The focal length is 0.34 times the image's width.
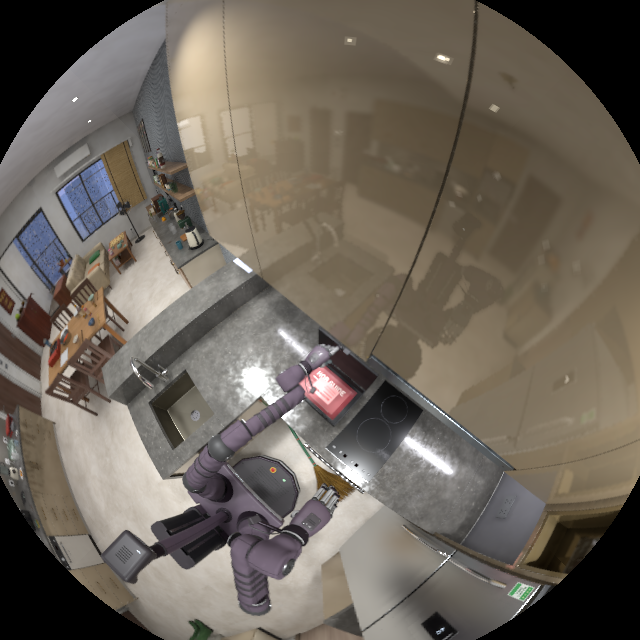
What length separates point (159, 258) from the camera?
3.185 metres

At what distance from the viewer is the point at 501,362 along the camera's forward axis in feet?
0.811

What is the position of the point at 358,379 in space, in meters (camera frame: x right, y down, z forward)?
(0.195, 0.301, 1.046)

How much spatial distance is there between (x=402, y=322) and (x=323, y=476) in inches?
70.08

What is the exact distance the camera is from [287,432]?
176.6 cm

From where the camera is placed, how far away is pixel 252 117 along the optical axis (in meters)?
0.270

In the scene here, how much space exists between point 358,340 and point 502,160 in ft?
1.580

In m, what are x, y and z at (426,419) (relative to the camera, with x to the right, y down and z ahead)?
(0.610, 0.570, 1.033)

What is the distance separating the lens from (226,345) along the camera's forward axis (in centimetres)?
128.1

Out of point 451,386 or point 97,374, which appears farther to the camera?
point 97,374

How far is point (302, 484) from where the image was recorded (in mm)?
1494

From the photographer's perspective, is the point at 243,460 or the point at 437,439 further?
the point at 243,460

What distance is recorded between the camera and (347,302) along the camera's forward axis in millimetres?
469

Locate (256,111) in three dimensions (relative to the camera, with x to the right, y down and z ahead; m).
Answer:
(-0.119, -0.392, 0.254)

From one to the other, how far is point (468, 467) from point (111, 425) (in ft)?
11.781

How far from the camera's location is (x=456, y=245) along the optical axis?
214 millimetres

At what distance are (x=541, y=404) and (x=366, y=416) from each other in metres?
0.938

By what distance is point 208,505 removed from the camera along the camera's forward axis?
697 mm

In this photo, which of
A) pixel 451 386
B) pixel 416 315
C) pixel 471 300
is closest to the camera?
pixel 471 300

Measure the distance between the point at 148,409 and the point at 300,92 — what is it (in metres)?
1.635

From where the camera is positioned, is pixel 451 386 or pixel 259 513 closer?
pixel 451 386

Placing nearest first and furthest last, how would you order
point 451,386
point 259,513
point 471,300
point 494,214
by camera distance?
1. point 494,214
2. point 471,300
3. point 451,386
4. point 259,513

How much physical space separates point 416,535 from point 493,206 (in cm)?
137.1
